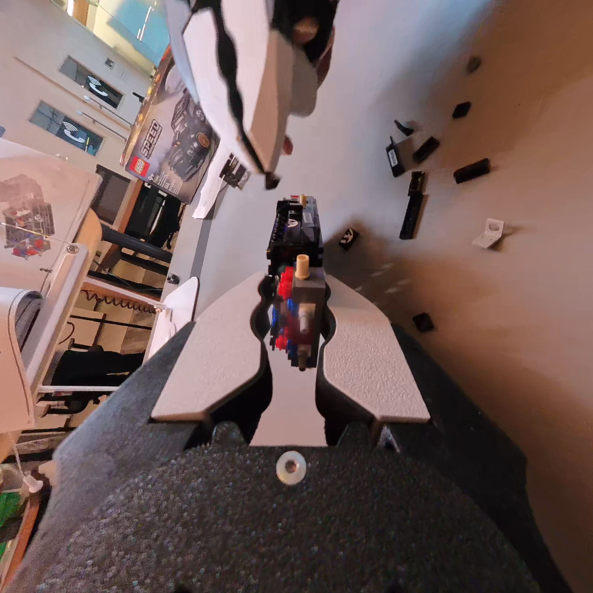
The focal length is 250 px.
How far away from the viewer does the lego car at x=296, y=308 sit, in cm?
9.9
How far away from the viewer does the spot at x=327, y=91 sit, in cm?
29.7
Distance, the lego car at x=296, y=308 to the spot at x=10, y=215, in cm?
40.5
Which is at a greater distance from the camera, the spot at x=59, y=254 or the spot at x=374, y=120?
spot at x=59, y=254
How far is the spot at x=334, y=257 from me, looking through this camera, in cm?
20.7
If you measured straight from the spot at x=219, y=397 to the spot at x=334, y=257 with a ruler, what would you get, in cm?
16.2
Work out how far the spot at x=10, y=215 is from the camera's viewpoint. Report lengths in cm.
29.5
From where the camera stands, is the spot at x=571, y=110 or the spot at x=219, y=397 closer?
spot at x=219, y=397
